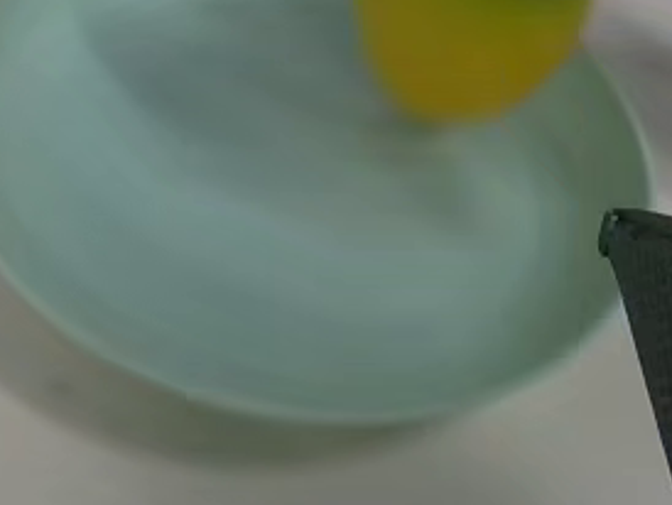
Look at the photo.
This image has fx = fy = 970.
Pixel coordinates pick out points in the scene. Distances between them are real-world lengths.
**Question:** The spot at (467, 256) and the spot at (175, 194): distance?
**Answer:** 7.7 cm

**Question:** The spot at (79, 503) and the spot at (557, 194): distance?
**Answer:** 15.3 cm

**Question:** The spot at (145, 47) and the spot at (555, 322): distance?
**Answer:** 14.2 cm

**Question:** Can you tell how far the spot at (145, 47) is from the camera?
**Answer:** 28.8 cm

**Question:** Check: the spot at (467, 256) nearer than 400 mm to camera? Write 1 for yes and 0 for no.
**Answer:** 1

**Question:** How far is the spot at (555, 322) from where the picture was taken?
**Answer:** 24.2 cm

